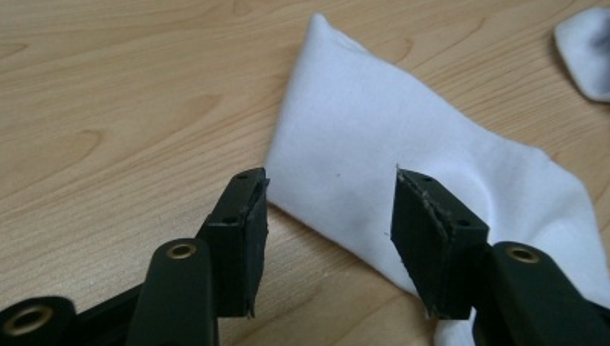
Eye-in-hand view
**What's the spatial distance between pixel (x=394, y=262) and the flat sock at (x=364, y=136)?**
49 millimetres or so.

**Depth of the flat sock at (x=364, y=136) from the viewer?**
Roughly 132 millimetres from the viewpoint.

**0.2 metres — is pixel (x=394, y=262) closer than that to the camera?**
yep

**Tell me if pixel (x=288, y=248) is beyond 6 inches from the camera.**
nope

